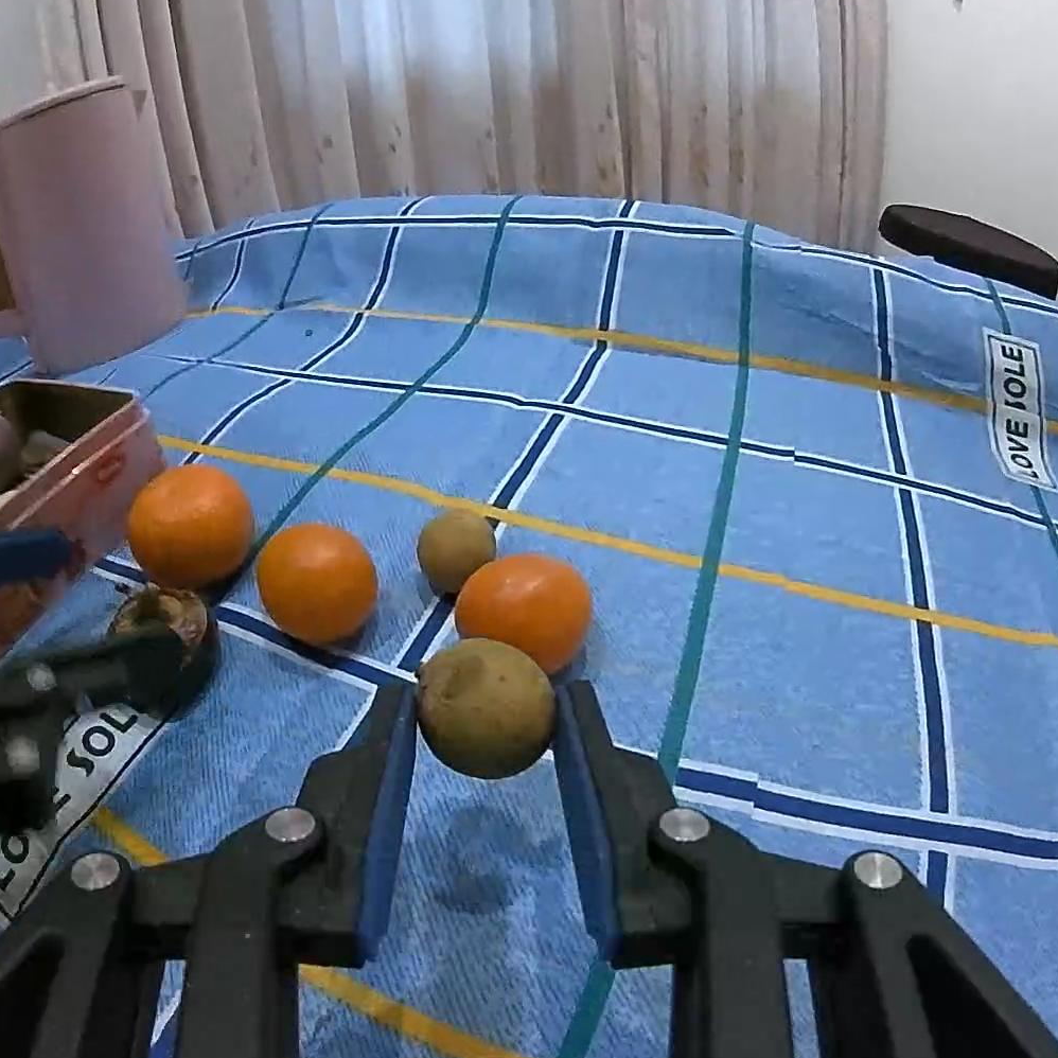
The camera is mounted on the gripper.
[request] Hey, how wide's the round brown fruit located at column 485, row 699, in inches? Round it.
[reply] 1 in
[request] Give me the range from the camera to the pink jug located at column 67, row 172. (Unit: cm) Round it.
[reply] 34 cm
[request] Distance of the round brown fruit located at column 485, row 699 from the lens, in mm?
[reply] 110 mm
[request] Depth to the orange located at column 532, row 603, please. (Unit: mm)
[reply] 165 mm
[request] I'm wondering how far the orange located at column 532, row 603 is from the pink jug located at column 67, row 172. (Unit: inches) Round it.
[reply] 17 in
